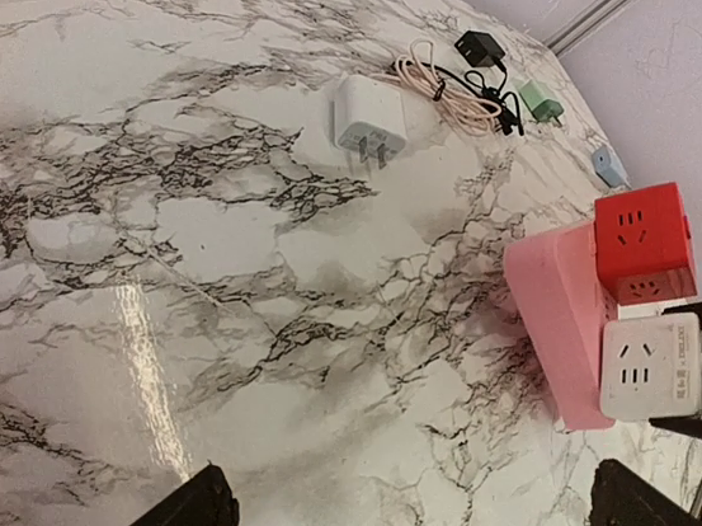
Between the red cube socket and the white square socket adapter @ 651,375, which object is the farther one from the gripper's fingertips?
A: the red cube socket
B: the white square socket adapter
A
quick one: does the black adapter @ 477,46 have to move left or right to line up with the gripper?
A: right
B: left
B
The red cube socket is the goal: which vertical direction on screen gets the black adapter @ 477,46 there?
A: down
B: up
A
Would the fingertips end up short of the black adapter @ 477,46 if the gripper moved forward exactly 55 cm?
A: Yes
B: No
B
